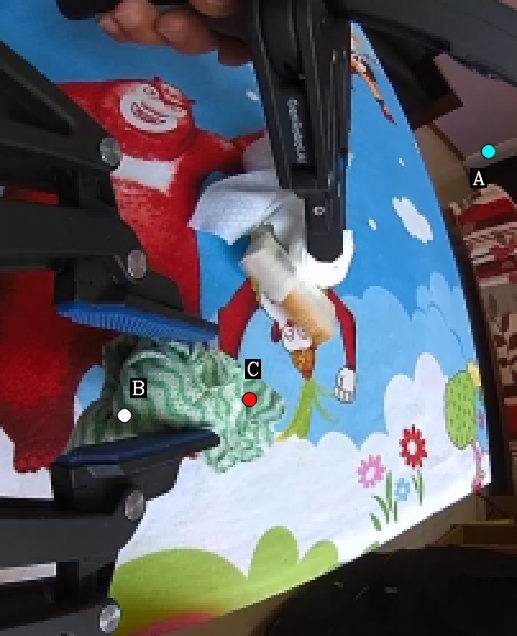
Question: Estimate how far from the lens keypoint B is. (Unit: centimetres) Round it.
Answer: Measured from the camera, keypoint B is 10 cm away.

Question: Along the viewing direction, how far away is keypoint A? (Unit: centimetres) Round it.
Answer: In camera coordinates, keypoint A has a depth of 336 cm.

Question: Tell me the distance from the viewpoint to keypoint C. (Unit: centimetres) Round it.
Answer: The distance from the camera to keypoint C comes out to 14 cm.

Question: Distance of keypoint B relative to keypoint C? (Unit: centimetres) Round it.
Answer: The distance from keypoint C to keypoint B is 5 cm.

